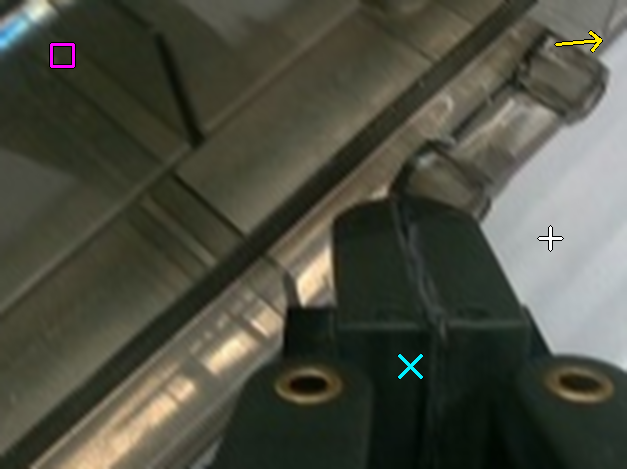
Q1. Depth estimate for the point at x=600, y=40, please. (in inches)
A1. 6.6 inches

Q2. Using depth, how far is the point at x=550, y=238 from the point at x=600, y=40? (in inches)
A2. 1.8 inches

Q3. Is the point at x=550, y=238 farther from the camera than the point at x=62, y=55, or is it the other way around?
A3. the point at x=550, y=238

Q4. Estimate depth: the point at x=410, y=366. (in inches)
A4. 3.3 inches

